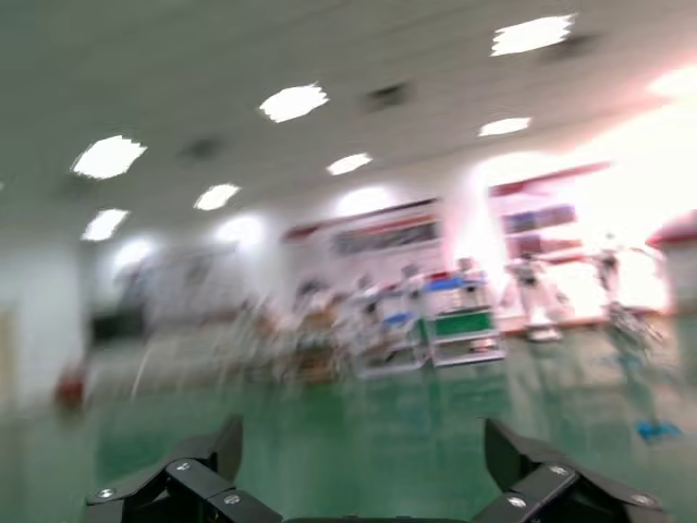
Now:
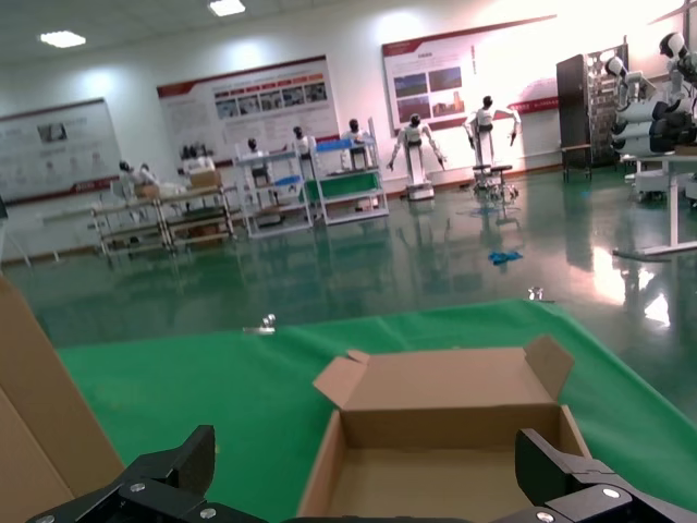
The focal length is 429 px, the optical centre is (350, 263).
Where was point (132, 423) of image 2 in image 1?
out of view
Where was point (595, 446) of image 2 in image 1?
out of view
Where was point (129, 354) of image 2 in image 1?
out of view
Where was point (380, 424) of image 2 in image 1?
out of view
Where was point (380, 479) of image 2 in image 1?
out of view
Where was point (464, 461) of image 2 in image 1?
out of view
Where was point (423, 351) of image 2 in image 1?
out of view
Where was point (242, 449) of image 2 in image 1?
out of view
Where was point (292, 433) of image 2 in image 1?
out of view
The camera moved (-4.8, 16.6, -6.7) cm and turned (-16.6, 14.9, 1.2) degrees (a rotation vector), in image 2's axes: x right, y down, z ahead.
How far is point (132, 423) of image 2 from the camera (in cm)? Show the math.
In image 1: out of view, so can't triangulate
Depth by eye ≈ 60.3 cm
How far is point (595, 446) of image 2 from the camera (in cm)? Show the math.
In image 1: out of view, so can't triangulate
Depth by eye ≈ 42.9 cm
